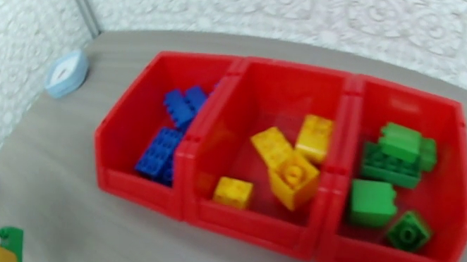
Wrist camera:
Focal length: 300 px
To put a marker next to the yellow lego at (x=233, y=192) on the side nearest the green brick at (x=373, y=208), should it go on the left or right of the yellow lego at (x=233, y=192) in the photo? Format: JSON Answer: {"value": "right"}
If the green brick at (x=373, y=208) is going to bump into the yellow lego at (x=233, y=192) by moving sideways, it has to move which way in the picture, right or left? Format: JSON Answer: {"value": "left"}
